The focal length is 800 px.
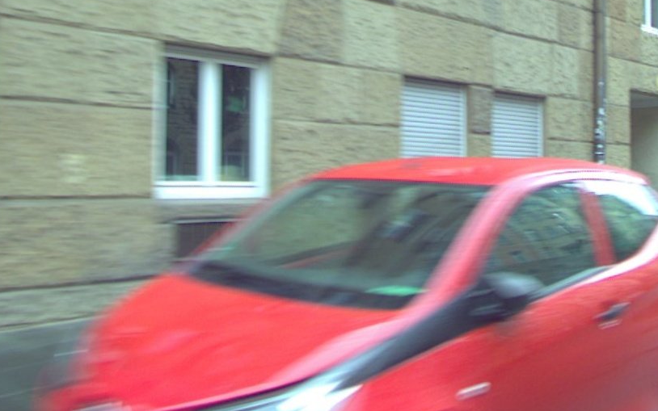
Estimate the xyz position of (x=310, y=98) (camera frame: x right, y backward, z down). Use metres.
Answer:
(-0.20, -8.43, -1.09)

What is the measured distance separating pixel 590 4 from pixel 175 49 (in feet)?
25.6

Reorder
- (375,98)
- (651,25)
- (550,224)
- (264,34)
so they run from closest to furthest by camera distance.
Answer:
(550,224)
(264,34)
(375,98)
(651,25)

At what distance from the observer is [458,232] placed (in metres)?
5.07

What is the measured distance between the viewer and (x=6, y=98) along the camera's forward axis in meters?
6.04

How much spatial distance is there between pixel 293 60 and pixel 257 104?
60 cm

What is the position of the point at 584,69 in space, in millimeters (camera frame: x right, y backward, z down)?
(3908, -12568, -2041)

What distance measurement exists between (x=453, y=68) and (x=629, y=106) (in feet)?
23.8

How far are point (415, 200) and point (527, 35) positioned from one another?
310 inches

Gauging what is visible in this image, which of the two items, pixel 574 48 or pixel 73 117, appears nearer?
pixel 73 117

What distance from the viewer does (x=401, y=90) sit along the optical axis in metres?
9.44

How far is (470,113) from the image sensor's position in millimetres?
10551

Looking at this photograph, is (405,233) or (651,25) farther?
(651,25)

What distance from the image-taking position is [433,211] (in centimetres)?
429

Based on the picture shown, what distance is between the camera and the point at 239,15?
7.69m

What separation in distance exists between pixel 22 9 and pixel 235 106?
7.96 feet

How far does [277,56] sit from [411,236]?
161 inches

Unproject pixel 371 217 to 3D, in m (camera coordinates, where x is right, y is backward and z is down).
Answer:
(0.23, -4.54, 0.06)

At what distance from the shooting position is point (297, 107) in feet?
27.2

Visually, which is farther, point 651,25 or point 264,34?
point 651,25

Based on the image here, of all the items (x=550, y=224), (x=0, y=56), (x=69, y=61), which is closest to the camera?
(x=550, y=224)

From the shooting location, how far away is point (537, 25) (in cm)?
1156

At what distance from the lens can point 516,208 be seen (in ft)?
10.9
